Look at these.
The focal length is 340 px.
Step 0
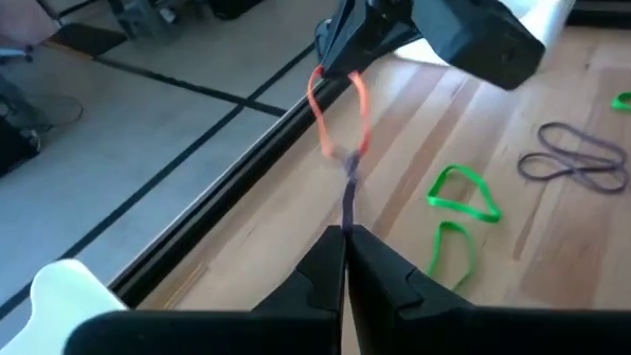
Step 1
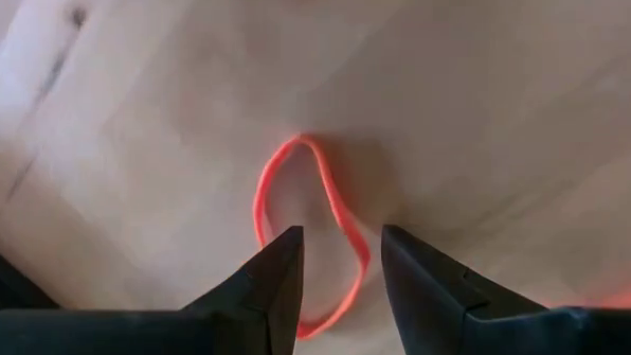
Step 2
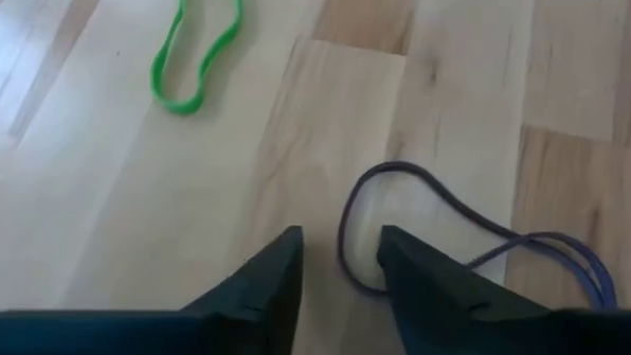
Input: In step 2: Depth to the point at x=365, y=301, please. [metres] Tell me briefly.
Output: About 0.092 m from the camera.
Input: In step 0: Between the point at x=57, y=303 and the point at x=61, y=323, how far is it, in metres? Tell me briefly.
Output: That's roughly 0.018 m.
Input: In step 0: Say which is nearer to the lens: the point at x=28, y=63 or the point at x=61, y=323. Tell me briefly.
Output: The point at x=61, y=323, it seems.
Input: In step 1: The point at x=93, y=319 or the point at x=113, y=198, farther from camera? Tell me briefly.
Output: The point at x=113, y=198 is more distant.
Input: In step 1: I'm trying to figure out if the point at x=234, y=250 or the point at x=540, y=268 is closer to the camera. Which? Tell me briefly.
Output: The point at x=540, y=268 sits closer.
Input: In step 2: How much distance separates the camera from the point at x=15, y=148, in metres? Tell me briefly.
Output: It's 0.111 m away.
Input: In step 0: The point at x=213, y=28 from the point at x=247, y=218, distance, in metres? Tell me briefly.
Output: It's about 3.211 m.
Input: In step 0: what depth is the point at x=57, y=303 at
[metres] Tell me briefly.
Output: The depth is 0.214 m.
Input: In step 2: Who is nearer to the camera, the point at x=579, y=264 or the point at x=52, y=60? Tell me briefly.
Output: The point at x=579, y=264 is the nearer one.
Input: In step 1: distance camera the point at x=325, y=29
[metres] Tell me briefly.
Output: Roughly 0.097 m from the viewpoint.
